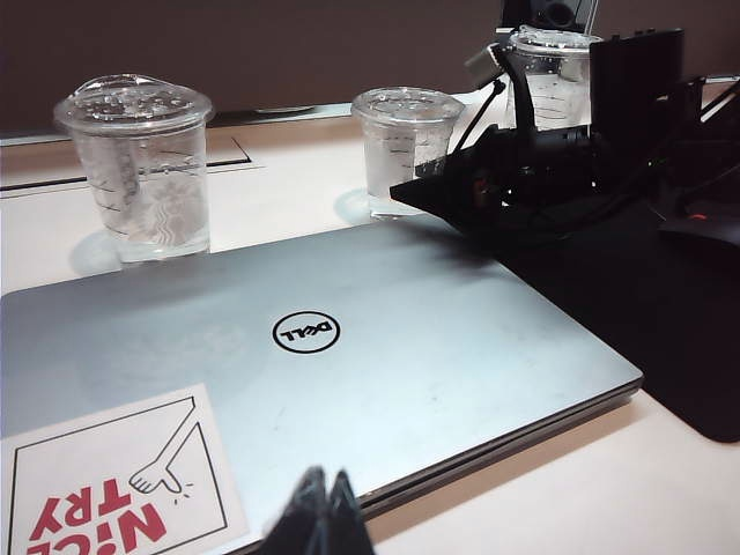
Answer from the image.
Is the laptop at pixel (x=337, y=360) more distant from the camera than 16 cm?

Yes.

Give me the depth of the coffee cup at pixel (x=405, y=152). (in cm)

43 cm.

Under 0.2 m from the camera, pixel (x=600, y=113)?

No.

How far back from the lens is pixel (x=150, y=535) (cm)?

21 cm.

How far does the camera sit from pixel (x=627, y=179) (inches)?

14 in.

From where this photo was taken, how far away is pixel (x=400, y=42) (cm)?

73 cm.

